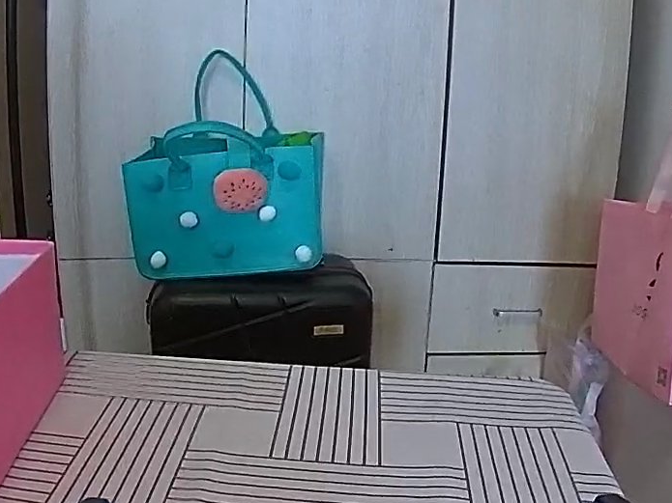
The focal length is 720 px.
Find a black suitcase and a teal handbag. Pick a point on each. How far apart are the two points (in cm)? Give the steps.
Black suitcase: at (308, 315), depth ≈ 111.2 cm
Teal handbag: at (217, 197), depth ≈ 105.1 cm
Gap across the image ≈ 22.1 cm
Depth gap = 111.2 - 105.1 = 6.1 cm
Straight-line distance = sqrt(gap across the image^2 + depth gap^2) = sqrt(22.1^2 + 6.1^2) = 22.9 cm
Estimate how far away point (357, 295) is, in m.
1.13
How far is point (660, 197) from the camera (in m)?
1.03
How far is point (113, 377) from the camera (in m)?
0.54
